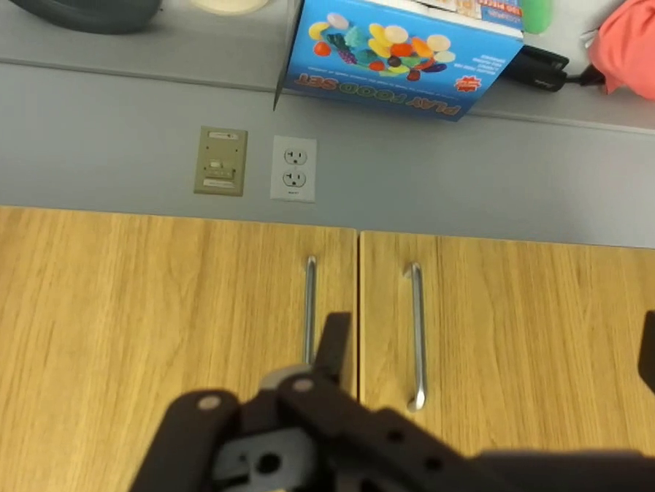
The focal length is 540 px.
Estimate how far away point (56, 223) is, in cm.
37.9
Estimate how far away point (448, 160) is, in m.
0.897
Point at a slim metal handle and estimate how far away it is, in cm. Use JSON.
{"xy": [418, 400], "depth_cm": 37.0}
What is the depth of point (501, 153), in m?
0.922
